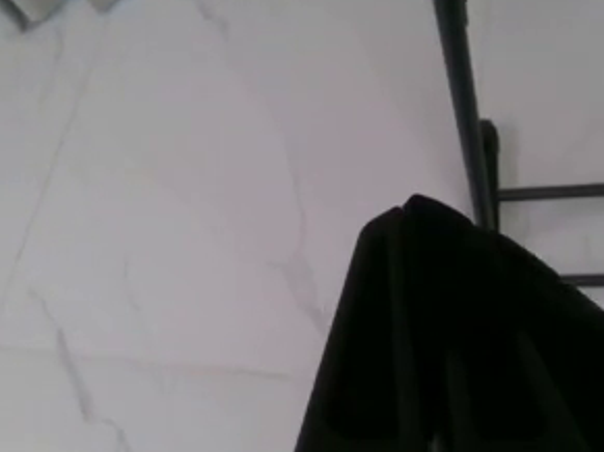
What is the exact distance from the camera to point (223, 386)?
1016 millimetres

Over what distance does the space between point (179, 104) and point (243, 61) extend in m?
0.148

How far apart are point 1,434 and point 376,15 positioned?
0.966 metres

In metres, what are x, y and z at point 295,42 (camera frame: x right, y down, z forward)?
(-0.009, -0.346, 1.287)

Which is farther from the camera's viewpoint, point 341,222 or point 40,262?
point 40,262

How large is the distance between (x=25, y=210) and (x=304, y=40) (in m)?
0.608

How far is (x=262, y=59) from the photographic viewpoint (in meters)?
1.293

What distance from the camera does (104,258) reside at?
3.904ft

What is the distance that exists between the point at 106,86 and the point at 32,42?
0.850 feet

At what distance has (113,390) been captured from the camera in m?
1.068

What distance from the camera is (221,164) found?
1.209m

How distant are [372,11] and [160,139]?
0.462 m

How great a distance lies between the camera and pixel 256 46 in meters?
1.313

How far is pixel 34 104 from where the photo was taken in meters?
1.418

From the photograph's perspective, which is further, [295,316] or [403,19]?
[403,19]

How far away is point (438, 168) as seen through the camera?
107.2cm

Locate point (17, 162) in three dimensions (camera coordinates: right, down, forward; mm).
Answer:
(-549, -122, 1354)

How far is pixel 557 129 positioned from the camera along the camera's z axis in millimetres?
1037

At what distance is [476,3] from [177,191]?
24.83 inches

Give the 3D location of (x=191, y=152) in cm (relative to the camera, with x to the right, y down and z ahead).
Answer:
(-19.6, -13.2, 124.1)
